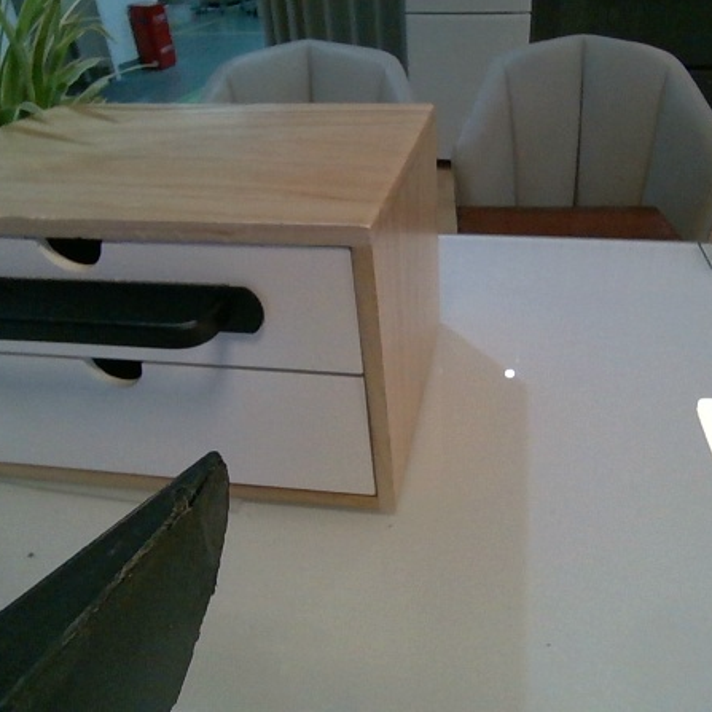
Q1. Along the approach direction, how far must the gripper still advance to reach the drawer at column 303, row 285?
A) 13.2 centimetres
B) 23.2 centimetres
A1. B) 23.2 centimetres

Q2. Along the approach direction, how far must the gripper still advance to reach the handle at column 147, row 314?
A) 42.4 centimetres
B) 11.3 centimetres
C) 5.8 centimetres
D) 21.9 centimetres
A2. D) 21.9 centimetres

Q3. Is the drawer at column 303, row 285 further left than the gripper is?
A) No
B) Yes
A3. B) Yes

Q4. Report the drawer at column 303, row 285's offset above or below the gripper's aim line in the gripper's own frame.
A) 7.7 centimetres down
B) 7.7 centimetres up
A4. A) 7.7 centimetres down

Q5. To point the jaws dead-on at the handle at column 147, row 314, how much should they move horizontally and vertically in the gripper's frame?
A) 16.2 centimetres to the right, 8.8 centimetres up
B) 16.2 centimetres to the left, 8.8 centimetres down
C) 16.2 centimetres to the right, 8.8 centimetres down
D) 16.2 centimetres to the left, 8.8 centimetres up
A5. B) 16.2 centimetres to the left, 8.8 centimetres down

